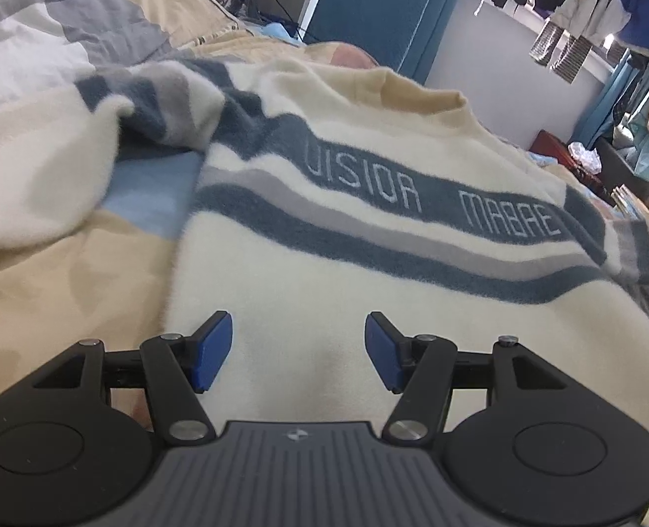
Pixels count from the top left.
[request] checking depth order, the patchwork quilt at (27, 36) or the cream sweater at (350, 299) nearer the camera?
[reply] the cream sweater
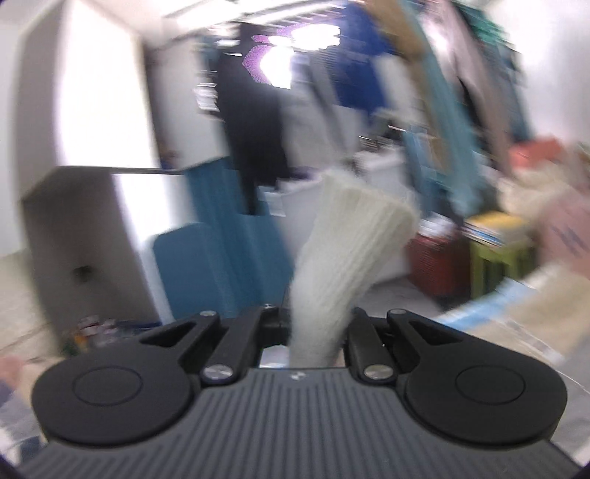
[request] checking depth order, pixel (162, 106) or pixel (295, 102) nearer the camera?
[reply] pixel (295, 102)
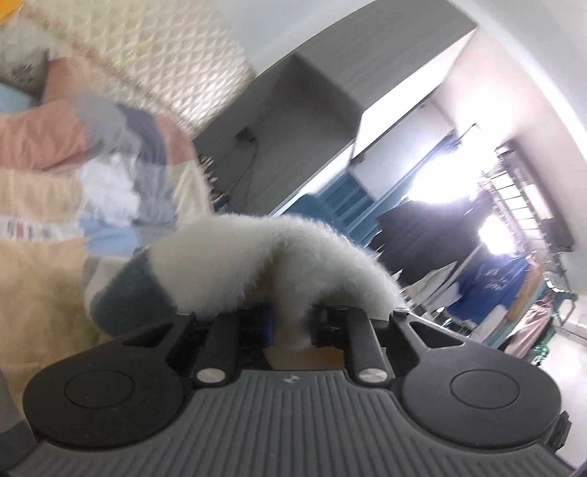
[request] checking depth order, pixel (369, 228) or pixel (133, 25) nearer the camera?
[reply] pixel (133, 25)
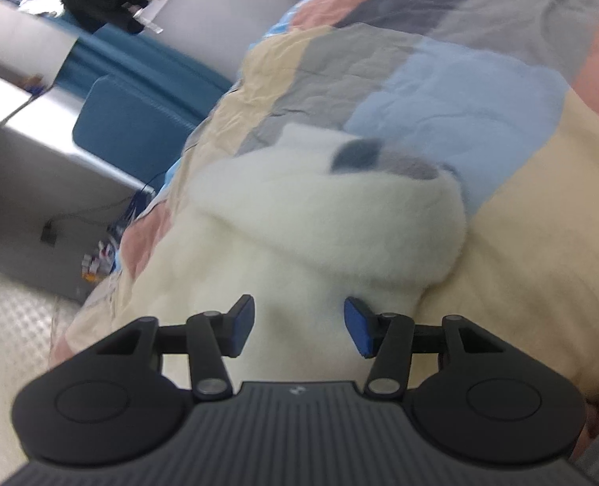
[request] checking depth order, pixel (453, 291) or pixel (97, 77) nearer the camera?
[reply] pixel (453, 291)
